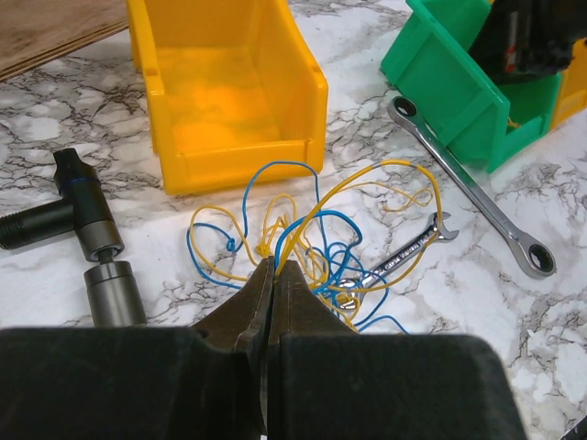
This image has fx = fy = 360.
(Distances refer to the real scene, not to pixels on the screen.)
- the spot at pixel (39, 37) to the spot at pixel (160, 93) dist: 158 mm
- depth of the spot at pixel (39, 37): 282 mm
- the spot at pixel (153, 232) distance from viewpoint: 253 mm
